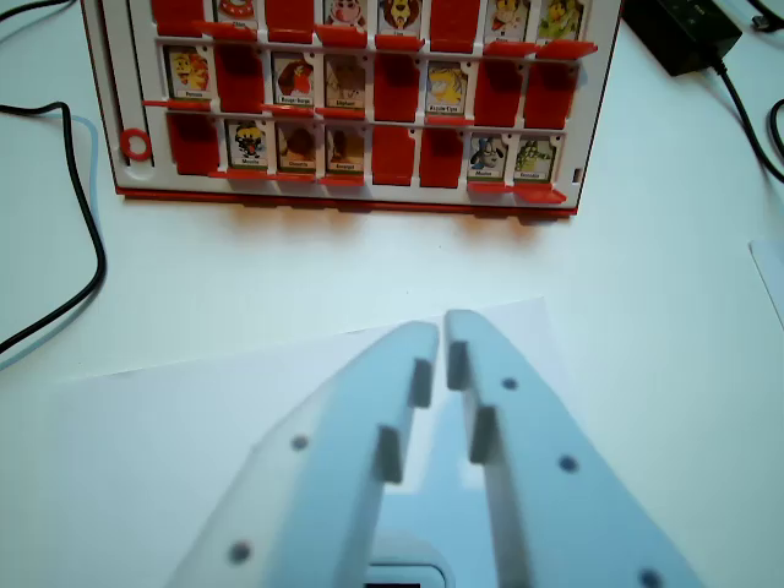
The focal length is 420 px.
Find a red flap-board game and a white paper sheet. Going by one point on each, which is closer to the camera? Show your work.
Red flap-board game: at (418, 104), depth ≈ 26.1 cm
White paper sheet: at (151, 444), depth ≈ 22.9 cm
Comparison: 22.9 < 26.1
Closer to the camera: white paper sheet
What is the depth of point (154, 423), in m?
0.234
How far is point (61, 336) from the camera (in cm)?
25.2
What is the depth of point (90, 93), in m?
0.328
